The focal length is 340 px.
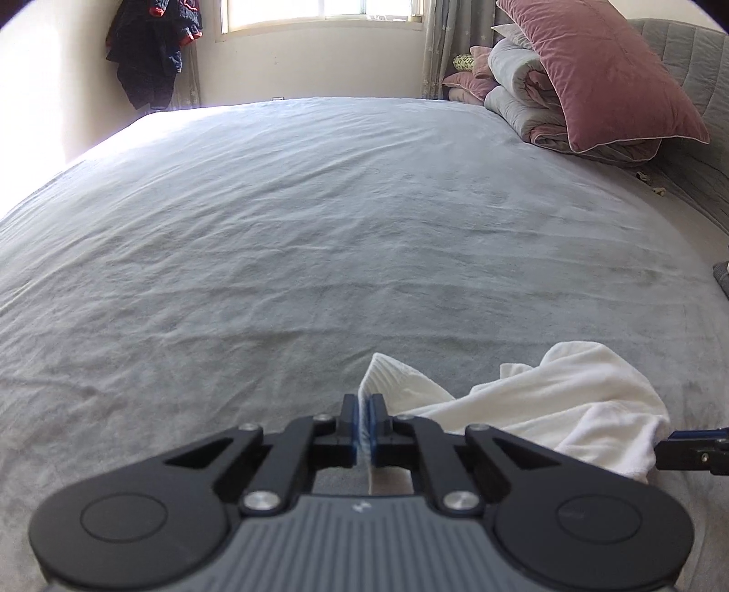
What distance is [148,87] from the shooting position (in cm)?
142.2

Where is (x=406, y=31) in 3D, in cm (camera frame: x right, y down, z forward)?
(30.0, -194.5, 165.3)

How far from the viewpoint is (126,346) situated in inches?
9.13

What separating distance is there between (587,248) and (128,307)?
1.701 ft

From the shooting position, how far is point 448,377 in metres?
0.22

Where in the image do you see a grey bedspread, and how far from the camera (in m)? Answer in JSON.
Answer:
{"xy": [319, 237], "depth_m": 0.346}

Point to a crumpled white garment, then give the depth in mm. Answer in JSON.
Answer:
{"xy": [570, 396], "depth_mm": 162}

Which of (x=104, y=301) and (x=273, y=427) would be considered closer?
(x=273, y=427)

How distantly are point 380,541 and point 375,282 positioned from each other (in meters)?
0.25

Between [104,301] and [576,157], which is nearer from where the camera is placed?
[104,301]

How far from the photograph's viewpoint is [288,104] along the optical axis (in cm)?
107.5

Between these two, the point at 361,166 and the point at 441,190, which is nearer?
the point at 441,190

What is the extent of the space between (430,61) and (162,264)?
86.56 inches

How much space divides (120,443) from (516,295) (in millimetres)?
335

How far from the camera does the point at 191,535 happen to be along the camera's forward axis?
46 millimetres

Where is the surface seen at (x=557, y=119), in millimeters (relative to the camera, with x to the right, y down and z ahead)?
(532, -549, 692)

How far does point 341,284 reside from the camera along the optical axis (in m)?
0.29

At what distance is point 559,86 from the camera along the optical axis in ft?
1.91

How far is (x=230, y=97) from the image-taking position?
1925 mm
